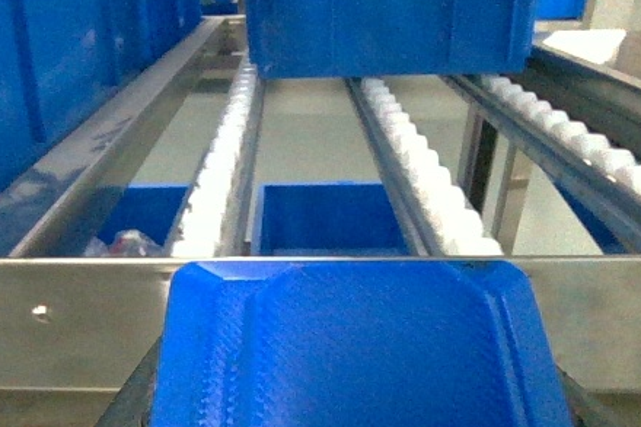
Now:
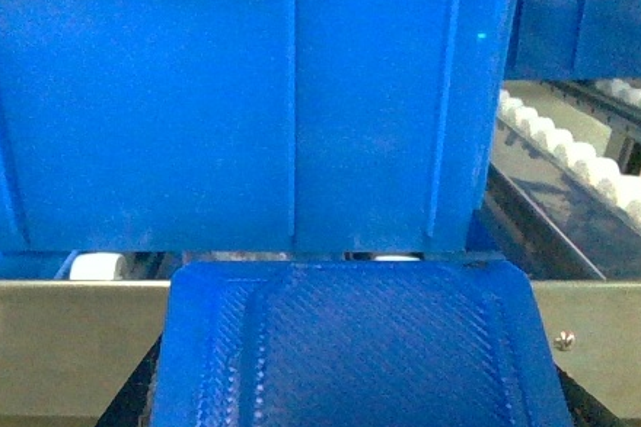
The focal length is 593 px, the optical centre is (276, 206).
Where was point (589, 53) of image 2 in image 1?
[343, 53]
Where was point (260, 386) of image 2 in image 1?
moved
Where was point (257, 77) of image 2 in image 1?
out of view
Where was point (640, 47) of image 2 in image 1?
[392, 47]
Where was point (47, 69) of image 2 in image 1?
out of view
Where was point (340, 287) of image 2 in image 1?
on the gripper
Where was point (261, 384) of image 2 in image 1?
moved
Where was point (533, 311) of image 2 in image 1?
on the gripper
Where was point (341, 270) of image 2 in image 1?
on the gripper
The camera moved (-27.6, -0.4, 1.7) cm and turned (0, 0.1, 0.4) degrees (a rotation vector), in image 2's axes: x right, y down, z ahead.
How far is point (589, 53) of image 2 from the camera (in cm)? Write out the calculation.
Same point in image 1: (343, 53)
Lens distortion: small
Corrected for the turn = (343, 53) rotated by (0, -0.1, -0.4) degrees = (341, 53)
Shift in x = 341 − 589 = -248 px
Pixels from centre = 341 − 276 = 65 px
Depth = (focal length × move right − pixels from centre × move ahead) / shift = (593 × (-27.6) − 65 × 1.7) / (-248) = (-16366.8 − 110.5) / (-248) = -16477.3 / (-248) = 66.4 cm
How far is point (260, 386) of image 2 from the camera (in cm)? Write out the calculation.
Same point in image 1: it moved, so can't triangulate
Depth ≈ 6.7 cm
